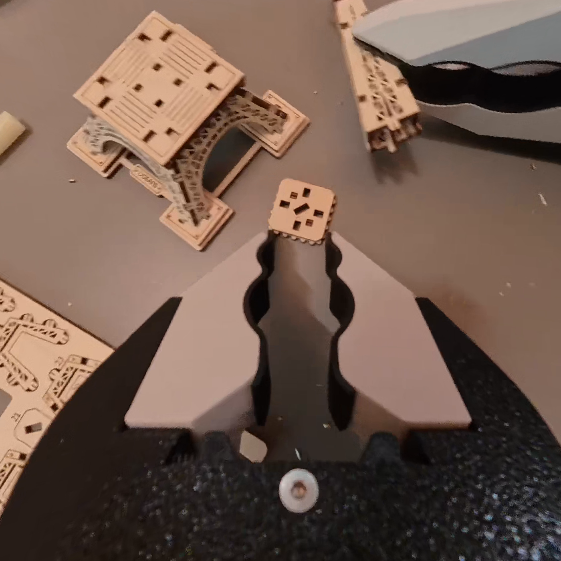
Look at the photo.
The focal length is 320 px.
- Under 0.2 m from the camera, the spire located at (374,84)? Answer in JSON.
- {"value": true}
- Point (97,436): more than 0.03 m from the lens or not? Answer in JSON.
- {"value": true}
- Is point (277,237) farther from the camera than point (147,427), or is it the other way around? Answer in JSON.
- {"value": "point (277,237)"}
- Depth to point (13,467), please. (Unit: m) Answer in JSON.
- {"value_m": 0.150}
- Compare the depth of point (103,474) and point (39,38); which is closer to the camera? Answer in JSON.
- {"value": "point (103,474)"}
